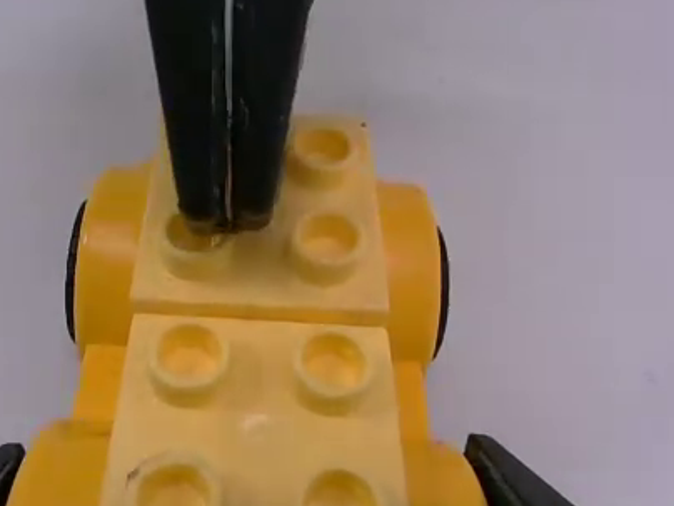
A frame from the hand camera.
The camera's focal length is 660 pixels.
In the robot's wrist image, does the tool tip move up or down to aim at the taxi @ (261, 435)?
I'd say up.
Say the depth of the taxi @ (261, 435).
69mm.
